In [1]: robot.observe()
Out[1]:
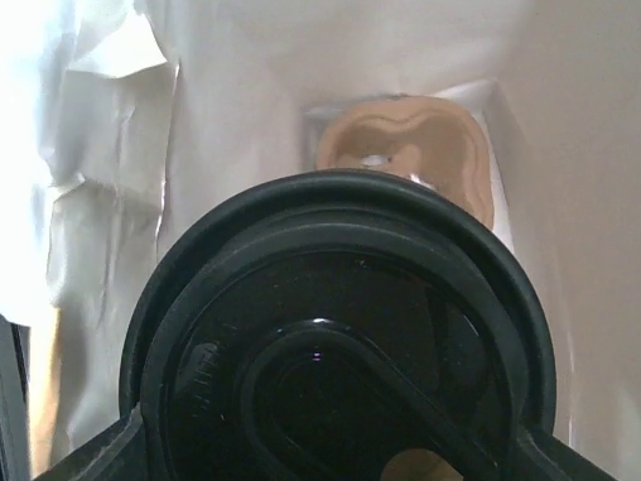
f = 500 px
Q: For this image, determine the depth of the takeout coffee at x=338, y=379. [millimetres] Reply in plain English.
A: Looks like 90mm.
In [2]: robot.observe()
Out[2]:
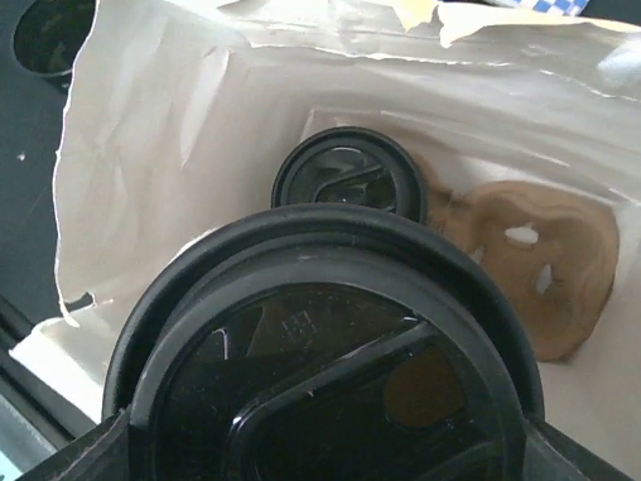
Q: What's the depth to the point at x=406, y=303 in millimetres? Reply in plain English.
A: Around 84mm.
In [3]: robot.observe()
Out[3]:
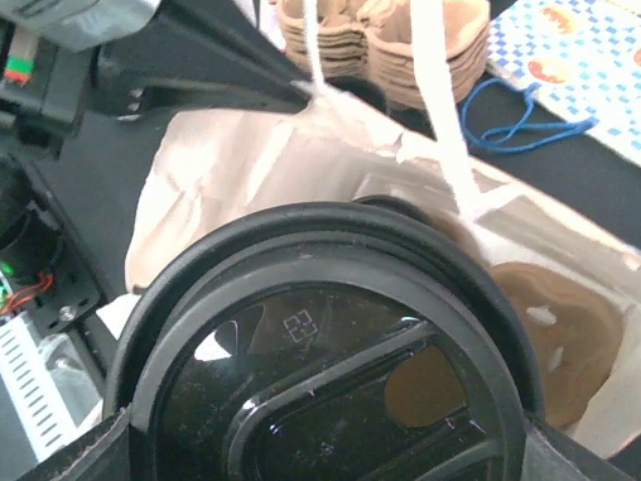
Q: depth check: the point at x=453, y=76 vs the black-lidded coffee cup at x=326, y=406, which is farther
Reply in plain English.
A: Probably the point at x=453, y=76.
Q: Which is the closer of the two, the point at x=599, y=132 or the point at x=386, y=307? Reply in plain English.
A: The closer one is the point at x=386, y=307.
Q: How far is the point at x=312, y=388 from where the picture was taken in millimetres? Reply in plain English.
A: About 86mm.
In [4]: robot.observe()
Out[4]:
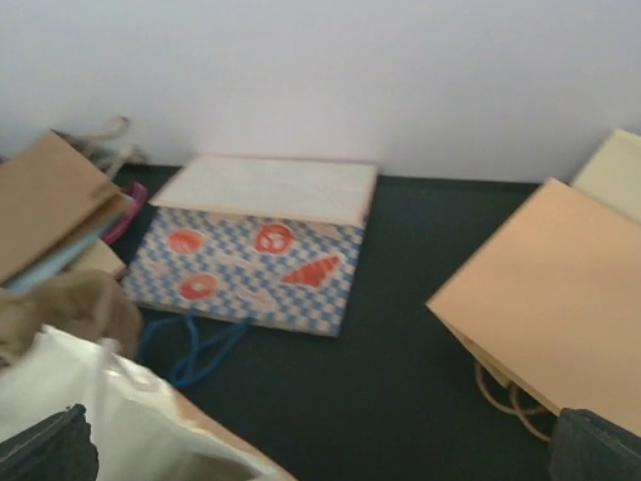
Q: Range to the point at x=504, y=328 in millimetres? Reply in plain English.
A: Close to 455mm.
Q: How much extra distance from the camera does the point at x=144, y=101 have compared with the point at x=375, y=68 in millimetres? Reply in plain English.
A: About 109mm further away.
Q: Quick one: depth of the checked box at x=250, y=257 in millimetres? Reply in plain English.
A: Somewhere near 601mm.
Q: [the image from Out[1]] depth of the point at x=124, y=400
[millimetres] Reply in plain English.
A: Its depth is about 94mm.
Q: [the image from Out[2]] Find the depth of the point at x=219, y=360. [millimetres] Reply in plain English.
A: Roughly 87mm.
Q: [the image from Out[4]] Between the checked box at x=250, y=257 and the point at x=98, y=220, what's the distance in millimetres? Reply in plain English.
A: My estimate is 215mm.
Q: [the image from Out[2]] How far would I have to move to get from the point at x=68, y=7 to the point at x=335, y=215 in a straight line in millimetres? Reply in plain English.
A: Best guess: 436mm.
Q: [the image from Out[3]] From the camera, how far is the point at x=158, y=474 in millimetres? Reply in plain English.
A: Maybe 85mm.
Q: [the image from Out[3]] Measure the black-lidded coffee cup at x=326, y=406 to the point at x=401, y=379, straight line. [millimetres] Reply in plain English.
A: About 15mm apart.
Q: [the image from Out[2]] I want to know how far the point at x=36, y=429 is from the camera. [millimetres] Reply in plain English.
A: It's 388mm away.
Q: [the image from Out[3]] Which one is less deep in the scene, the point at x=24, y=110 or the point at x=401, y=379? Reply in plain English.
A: The nearer one is the point at x=401, y=379.
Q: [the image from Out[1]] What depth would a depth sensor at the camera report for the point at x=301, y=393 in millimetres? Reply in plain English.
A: Around 90mm.
